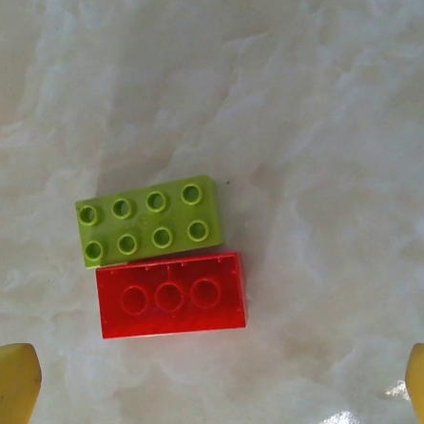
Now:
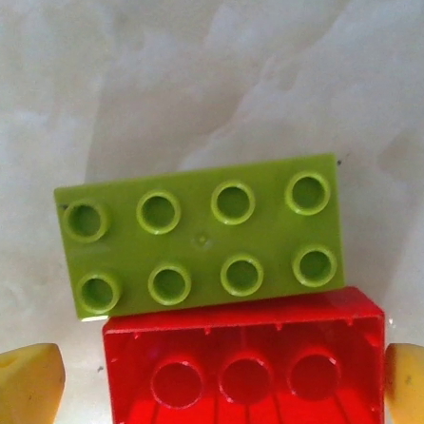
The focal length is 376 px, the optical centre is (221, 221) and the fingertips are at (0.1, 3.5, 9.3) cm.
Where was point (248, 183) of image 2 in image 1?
[162, 191]
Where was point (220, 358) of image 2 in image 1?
[155, 285]
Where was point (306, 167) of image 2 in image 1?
[191, 181]
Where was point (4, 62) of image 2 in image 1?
[56, 146]
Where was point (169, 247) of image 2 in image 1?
[127, 225]
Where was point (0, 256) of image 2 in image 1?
[51, 246]
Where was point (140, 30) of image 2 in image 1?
[120, 125]
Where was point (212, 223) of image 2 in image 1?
[146, 212]
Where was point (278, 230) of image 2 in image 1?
[178, 213]
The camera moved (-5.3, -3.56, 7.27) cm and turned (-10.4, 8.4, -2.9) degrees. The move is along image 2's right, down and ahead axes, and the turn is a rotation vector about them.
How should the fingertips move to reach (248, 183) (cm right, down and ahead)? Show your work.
Same point in image 1: (162, 191)
Lens distortion: small
Corrected for the turn = (162, 191) rotated by (10.4, -8.4, 2.9) degrees = (104, 113)
Shift in x = 104 - 248 = -144 px
Pixels from centre = 104 - 221 = -117 px
Depth = (focal length * move right - pixels from centre * move ahead) / shift = (376 * (-5.3) - (-117) * 7.27) / (-144) = (-1992.8 - (-850.59)) / (-144) = -1142.21 / (-144) = 7.9 cm
Right of the camera = (x - centre x) * depth / focal length = (248 - 221) * 7.9 / 376 = 0.6 cm
Down from the camera = (y - centre y) * depth / focal length = (183 - 221) * 7.9 / 376 = -0.8 cm
Offset = (right, down, depth) - fingertips = (0.6, -0.8, 7.9) - (0.1, 3.5, 9.3) = (0.5, -4.3, -1.4) cm
If I closed now, would that point be between the fingertips? no
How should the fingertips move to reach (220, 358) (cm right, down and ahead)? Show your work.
Same point in image 1: (155, 285)
Lens distortion: small
Corrected for the turn = (155, 285) rotated by (10.4, -8.4, 2.9) degrees = (96, 212)
Shift in y = 212 - 358 = -146 px
Pixels from centre = 212 - 221 = -9 px
Depth = (focal length * move down - pixels from centre * move ahead) / shift = (376 * (-3.56) - (-9) * 7.27) / (-146) = (-1338.56 - (-65.43)) / (-146) = -1273.13 / (-146) = 8.7 cm
Right of the camera = (x - centre x) * depth / focal length = (220 - 221) * 8.7 / 376 = 0.0 cm
Down from the camera = (y - centre y) * depth / focal length = (358 - 221) * 8.7 / 376 = 3.2 cm
Offset = (right, down, depth) - fingertips = (0.0, 3.2, 8.7) - (0.1, 3.5, 9.3) = (-0.1, -0.3, -0.6) cm
If I closed now, would that point be between the fingertips? yes
